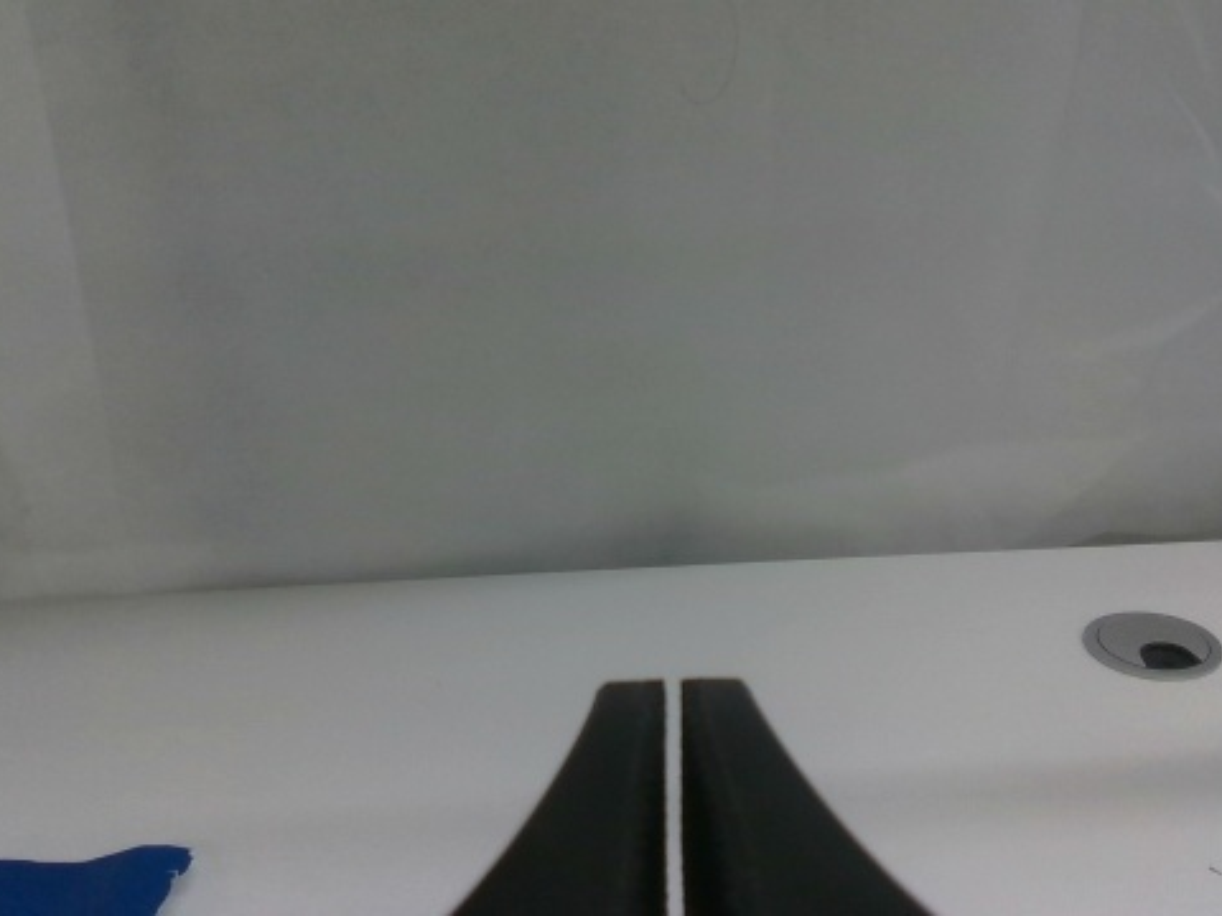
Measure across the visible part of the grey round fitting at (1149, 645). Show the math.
Physical size ≈ 5.7 cm
Endpoints: (1085, 645), (1220, 645)
Size in pixels = 1220 − 1085 = 135 px
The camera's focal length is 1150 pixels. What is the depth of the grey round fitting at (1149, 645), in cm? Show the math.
Distance from the camera = focal length × physical size / size in pixels = 1150 × 5.7 / 135 = 48.6 cm
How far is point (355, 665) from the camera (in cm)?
52.4
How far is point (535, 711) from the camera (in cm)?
48.2
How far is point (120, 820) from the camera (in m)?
0.425
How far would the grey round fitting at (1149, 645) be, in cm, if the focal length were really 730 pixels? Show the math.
Distance from the camera = focal length × physical size / size in pixels = 730 × 5.7 / 135 = 30.8 cm
